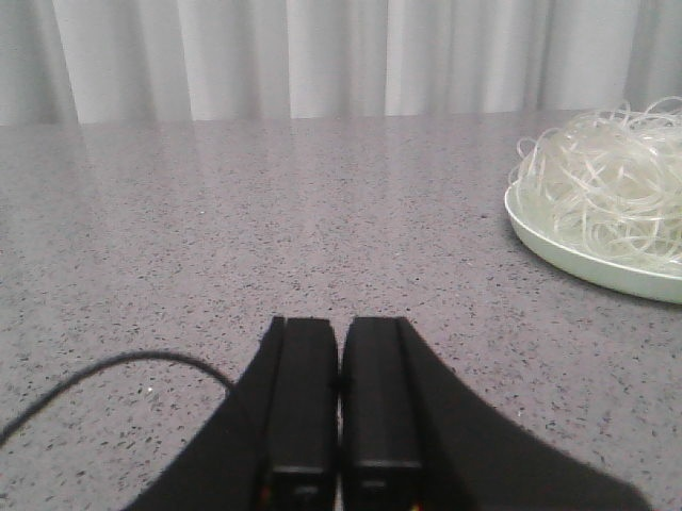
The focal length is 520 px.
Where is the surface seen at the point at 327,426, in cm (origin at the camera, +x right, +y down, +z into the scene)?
(-0.2, 3.0, 8.4)

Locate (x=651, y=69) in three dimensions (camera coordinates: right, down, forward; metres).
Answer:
(0.399, -0.212, 0.682)

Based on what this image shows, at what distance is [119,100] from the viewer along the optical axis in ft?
2.293

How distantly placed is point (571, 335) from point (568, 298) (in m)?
0.034

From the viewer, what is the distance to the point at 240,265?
32.3cm

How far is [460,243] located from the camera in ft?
1.122

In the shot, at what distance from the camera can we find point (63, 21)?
25.44 inches

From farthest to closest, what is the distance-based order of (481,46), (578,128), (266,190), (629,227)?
(481,46) > (266,190) > (578,128) > (629,227)

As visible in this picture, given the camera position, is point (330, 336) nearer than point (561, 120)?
Yes

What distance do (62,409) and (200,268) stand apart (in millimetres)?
119

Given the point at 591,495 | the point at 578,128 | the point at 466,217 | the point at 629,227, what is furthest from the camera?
the point at 466,217

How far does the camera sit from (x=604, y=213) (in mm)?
282

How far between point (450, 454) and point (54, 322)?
26.2 cm

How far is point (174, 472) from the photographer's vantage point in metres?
0.067

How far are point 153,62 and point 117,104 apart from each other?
75 millimetres

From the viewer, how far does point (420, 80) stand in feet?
2.233

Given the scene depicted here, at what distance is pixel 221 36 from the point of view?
66.6 cm

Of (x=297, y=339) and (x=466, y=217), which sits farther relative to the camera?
(x=466, y=217)

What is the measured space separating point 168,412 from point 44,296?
0.134m

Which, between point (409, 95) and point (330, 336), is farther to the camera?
point (409, 95)

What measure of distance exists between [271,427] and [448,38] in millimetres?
678

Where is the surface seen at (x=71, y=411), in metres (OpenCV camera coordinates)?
(-0.110, 0.072, 0.216)

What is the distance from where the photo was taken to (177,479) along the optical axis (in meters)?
0.066
